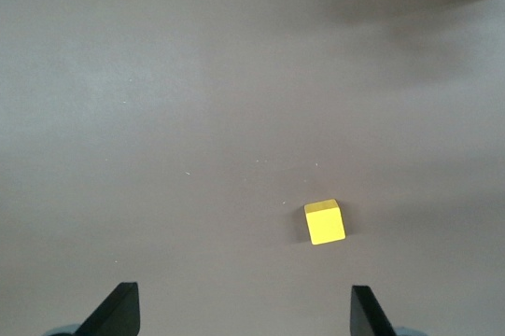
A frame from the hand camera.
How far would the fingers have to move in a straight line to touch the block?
About 14.4 inches straight-line.
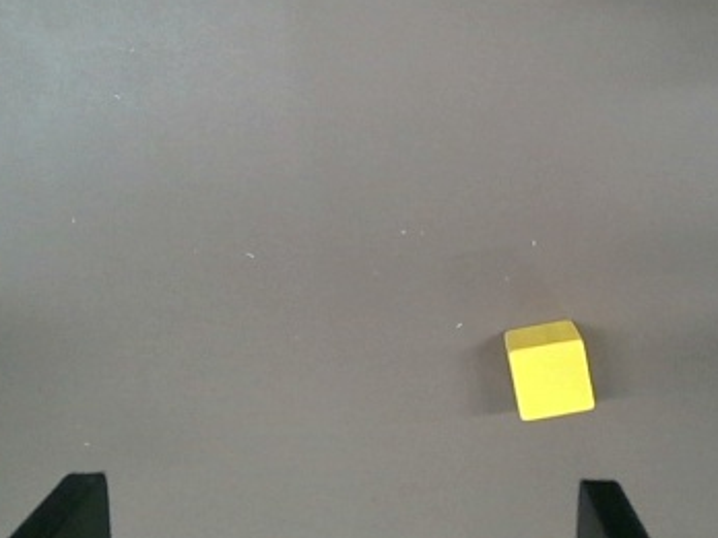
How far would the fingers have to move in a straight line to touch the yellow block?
About 14.7 inches straight-line.
